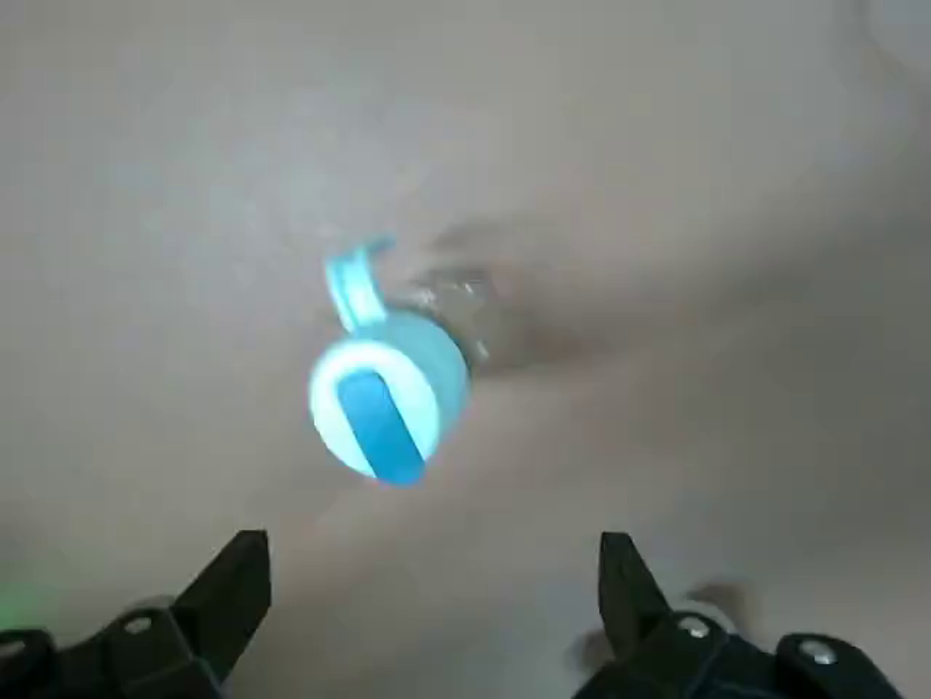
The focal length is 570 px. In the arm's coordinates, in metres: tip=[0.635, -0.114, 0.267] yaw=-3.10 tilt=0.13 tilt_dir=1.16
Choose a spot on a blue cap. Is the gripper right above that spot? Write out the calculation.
Blue cap: pixel (389, 386)
Going straight down, the gripper lands at: (484, 337)
Error right in the image ≈ -0.030 m
Error up in the image ≈ 0.019 m (measured in the arm's xy plane; from this camera angle, the point appears below the landing spot)
Image right, in the arm's axes = (cos(yaw), sin(yaw)) = (cos(-3.10), sin(-3.10)) = (-0.999, -0.042)
Image up, in the arm's axes = (-sin(yaw), cos(yaw)) = (0.042, -0.999)
Move = error right × image right + error up × image up = -0.030 × (-0.999, -0.042) + 0.019 × (0.042, -0.999) = (0.031, -0.018) m
New position = tip + move = (0.635, -0.114) + (0.031, -0.018) = (0.666, -0.132) m
Length of the move = √(0.031² + (-0.018)²) = 0.036 m
Lined up (within 0.02 m)? 0.036 ≥ 0.02, so no
